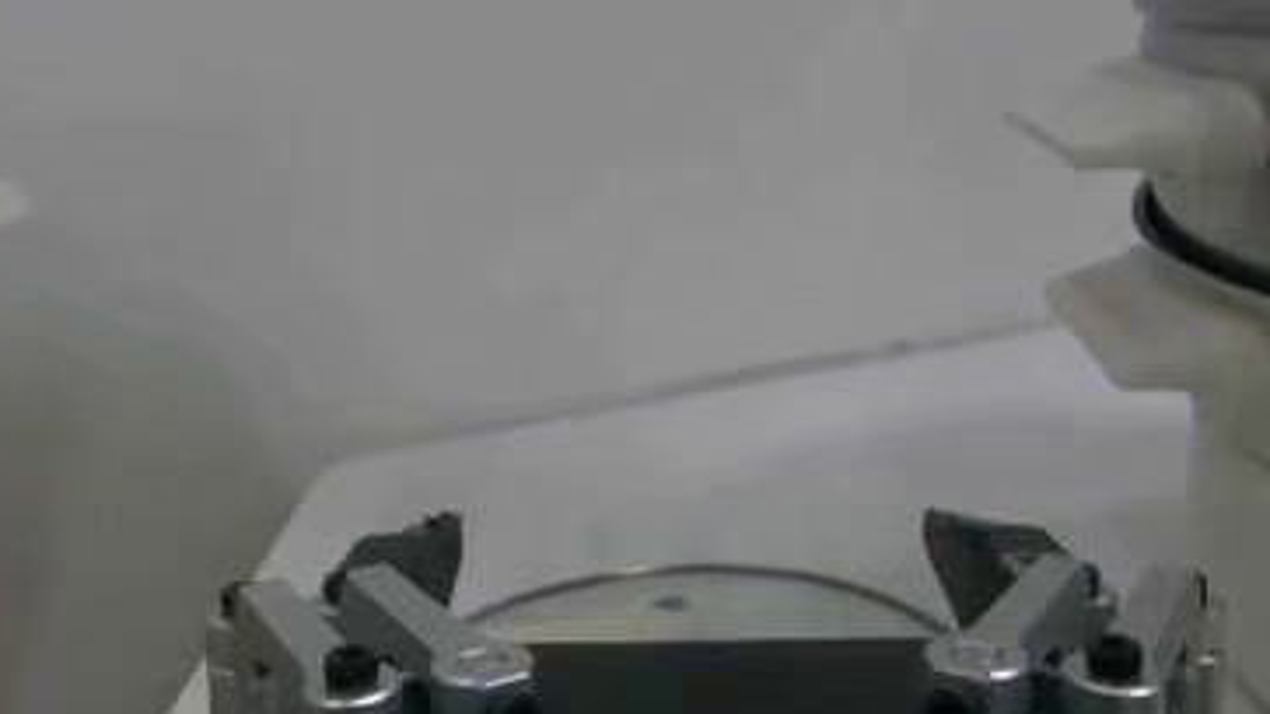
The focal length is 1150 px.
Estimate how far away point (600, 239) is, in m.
0.676
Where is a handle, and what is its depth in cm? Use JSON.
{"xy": [1142, 117], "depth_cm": 28.6}
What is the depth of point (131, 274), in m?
0.683
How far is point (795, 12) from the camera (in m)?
0.639
